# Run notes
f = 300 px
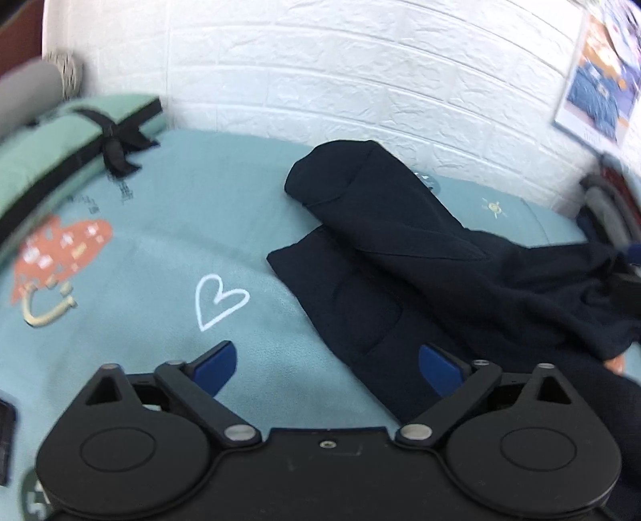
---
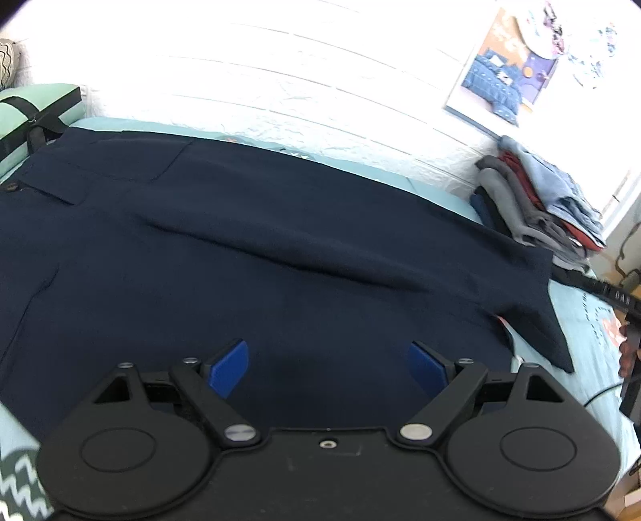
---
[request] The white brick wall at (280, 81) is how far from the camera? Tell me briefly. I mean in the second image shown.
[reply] About 42.3cm from the camera.
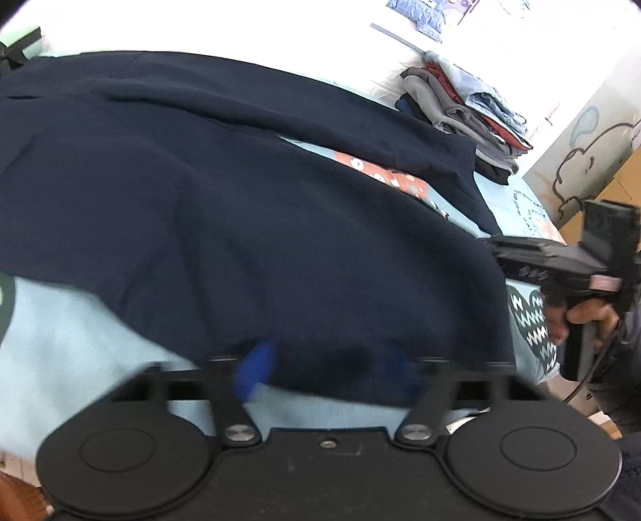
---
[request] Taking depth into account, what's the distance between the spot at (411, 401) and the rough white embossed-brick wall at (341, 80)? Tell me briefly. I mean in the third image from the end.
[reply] Somewhere around 43.7cm.
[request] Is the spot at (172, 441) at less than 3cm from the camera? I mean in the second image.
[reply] No.
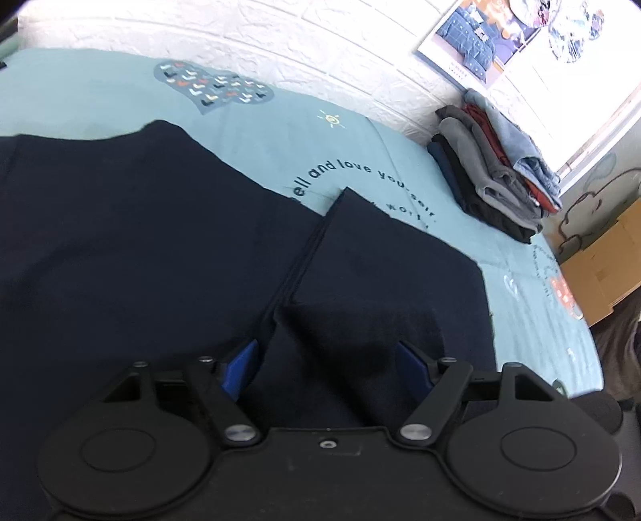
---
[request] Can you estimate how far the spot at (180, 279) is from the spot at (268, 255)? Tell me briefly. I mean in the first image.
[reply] The distance is about 7.4cm.
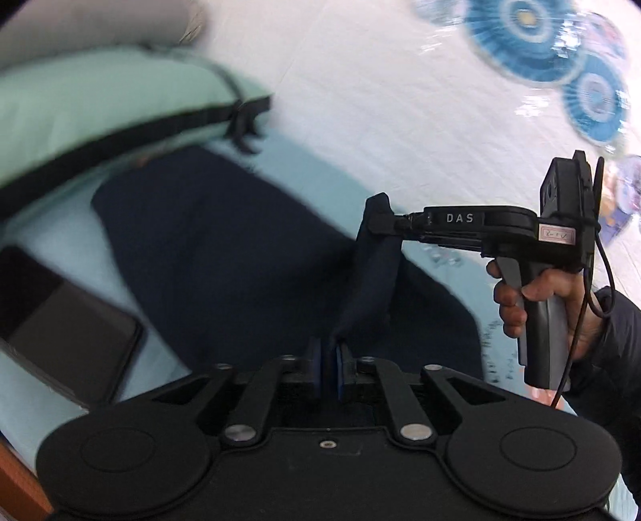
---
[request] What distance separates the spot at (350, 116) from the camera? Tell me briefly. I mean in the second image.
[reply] It's roughly 48.0cm from the lens.
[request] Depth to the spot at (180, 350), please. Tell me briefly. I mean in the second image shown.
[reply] 17.5cm from the camera.
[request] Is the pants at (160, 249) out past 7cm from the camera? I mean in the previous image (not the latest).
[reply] Yes.
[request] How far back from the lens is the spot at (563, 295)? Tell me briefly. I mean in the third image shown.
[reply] Roughly 16.8cm.
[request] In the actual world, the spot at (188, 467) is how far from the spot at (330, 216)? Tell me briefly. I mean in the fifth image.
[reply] roughly 34.6cm
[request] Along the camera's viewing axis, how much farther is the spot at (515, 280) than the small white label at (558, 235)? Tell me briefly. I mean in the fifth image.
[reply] That's about 3.9cm.
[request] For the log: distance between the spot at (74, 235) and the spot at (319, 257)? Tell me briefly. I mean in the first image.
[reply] roughly 25.7cm
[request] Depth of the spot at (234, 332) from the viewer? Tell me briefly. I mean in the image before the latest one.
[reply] Roughly 14.8cm from the viewpoint.
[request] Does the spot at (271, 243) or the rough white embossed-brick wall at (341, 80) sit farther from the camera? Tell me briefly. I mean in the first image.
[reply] the rough white embossed-brick wall at (341, 80)
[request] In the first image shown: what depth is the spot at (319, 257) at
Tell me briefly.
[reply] Somewhere near 23.4cm.
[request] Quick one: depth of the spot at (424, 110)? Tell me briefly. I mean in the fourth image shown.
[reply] 51.1cm or so.
